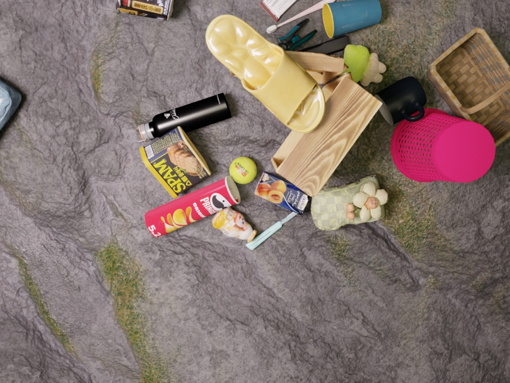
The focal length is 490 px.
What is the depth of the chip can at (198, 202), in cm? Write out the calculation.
Edge pixels: (146, 227), (237, 187)
Physical size parallel to the image plane ≈ 23.4 cm
Size in pixels = √((237 − 146)² + (227 − 187)²) = 99 px
Depth = focal length × physical size / size in pixels = 490 × 23.4 / 99 = 115.8 cm
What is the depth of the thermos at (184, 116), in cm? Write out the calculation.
Edge pixels: (139, 134), (227, 104)
Physical size parallel to the image plane ≈ 21.8 cm
Size in pixels = √((227 − 139)² + (134 − 104)²) = 93 px
Depth = focal length × physical size / size in pixels = 490 × 21.8 / 93 = 114.9 cm
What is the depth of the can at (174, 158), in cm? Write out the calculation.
Edge pixels: (159, 138), (191, 186)
Physical size parallel to the image plane ≈ 13.5 cm
Size in pixels = √((191 − 159)² + (186 − 138)²) = 58 px
Depth = focal length × physical size / size in pixels = 490 × 13.5 / 58 = 114.1 cm
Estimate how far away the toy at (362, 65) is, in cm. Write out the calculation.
Edge pixels: (345, 65), (386, 65)
Physical size parallel to the image plane ≈ 9.6 cm
Size in pixels = 386 − 345 = 41 px
Depth = focal length × physical size / size in pixels = 490 × 9.6 / 41 = 114.7 cm
